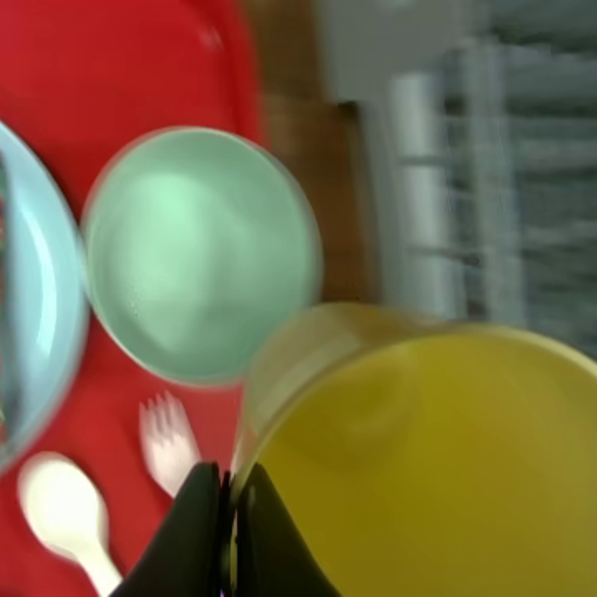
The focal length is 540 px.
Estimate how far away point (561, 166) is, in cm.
42.3
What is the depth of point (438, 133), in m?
0.290
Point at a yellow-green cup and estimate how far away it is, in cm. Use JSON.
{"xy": [465, 465], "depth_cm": 13.3}
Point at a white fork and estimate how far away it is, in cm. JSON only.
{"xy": [169, 446], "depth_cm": 28.2}
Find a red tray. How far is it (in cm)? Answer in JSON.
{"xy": [118, 68], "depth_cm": 27.6}
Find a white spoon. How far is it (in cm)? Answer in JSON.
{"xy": [68, 504], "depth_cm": 25.4}
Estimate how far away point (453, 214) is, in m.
0.299
